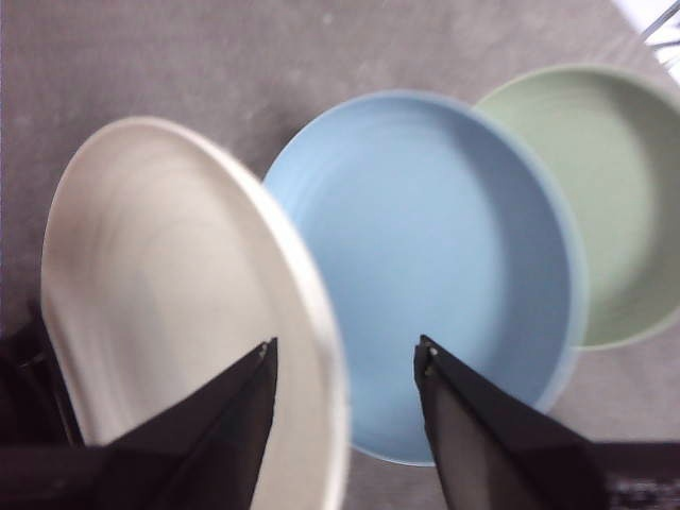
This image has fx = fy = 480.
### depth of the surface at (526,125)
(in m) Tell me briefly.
The distance between the lens and the surface at (526,125) is 0.362 meters.

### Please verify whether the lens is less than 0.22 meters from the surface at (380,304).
No.

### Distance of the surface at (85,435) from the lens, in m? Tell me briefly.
The estimated depth of the surface at (85,435) from the camera is 0.256 meters.

